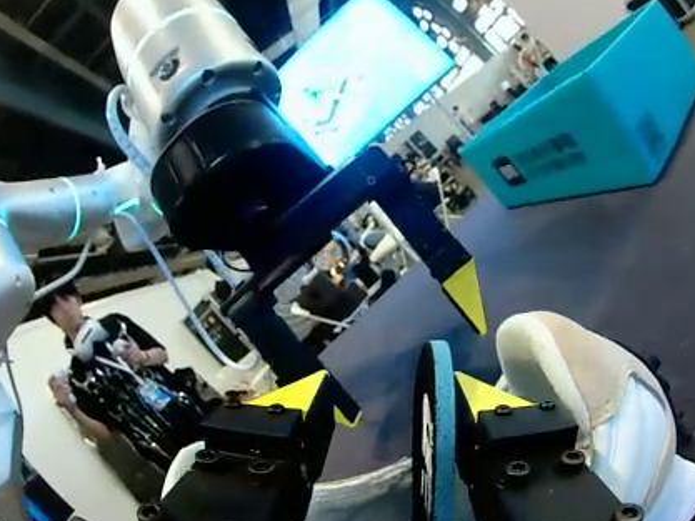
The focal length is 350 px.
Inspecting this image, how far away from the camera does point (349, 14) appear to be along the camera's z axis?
4.701ft

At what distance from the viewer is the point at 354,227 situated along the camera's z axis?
352.4 cm

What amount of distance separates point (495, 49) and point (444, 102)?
1.649m

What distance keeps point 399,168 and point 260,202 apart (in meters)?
0.069

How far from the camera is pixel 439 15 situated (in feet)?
18.765

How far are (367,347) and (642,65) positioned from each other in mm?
608

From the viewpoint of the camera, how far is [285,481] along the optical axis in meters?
0.066

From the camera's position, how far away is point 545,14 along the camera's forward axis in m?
3.944

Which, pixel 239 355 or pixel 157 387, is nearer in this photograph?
pixel 157 387

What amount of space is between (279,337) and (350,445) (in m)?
0.240

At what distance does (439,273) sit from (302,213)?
0.075 m

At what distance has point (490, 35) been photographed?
17.997 feet

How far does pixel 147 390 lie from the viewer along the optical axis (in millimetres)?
1191

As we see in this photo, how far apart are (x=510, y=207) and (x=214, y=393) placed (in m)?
3.607

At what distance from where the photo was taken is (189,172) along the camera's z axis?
0.117 m

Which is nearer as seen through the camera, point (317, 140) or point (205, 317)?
point (317, 140)

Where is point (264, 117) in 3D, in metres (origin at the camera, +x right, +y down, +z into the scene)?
(-0.035, -0.058, 0.132)

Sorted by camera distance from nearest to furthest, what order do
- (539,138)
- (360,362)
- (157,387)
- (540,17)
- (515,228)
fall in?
1. (539,138)
2. (515,228)
3. (360,362)
4. (157,387)
5. (540,17)

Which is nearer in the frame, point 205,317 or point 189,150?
point 189,150

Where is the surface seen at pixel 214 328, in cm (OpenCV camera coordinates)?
(-188.0, 95.5, 461.4)

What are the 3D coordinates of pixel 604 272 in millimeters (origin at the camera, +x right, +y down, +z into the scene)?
(223, 13, 248)

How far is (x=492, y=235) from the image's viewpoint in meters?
0.561

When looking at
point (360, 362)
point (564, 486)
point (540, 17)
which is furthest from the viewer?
point (540, 17)
